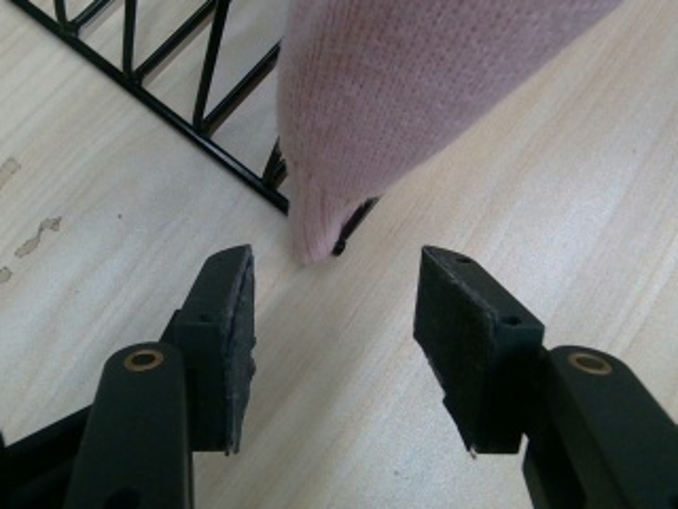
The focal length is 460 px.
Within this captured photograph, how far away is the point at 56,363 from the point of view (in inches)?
5.52

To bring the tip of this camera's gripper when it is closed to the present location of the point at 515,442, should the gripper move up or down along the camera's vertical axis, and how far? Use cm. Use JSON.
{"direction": "down", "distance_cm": 2.5}

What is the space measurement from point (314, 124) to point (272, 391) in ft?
0.30

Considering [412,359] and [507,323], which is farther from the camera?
[412,359]

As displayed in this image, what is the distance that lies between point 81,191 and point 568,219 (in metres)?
0.18

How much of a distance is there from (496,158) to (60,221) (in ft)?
0.52

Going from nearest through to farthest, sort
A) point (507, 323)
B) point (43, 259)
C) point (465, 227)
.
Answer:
point (507, 323)
point (43, 259)
point (465, 227)

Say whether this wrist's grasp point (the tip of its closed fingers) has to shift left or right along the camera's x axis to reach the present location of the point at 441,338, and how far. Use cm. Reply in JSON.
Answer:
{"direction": "right", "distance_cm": 2.2}

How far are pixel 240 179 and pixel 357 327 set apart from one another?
0.217 feet

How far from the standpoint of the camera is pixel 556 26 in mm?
70

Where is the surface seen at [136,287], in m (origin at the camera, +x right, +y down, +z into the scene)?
(-0.068, 0.011, 0.149)

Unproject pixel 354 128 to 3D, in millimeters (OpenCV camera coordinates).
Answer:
(3, -25, 92)

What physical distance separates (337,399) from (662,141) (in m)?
0.16

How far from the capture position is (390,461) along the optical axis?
151mm

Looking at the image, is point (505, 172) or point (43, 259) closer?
point (43, 259)

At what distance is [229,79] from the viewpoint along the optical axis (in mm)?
170

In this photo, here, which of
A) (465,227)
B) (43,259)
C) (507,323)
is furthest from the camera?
(465,227)

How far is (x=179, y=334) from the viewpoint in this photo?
0.07m

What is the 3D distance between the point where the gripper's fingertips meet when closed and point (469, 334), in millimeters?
39

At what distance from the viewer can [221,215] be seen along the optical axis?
158 mm

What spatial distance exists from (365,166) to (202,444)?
0.06m

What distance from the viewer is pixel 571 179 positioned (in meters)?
0.18

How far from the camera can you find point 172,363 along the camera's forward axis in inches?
2.60

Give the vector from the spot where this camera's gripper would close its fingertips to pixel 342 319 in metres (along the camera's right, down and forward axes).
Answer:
(0.002, 0.014, 0.044)

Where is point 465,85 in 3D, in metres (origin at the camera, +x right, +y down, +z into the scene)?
(0.021, -0.028, 0.078)

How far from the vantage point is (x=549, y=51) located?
7.5 centimetres

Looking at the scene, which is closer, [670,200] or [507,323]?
[507,323]
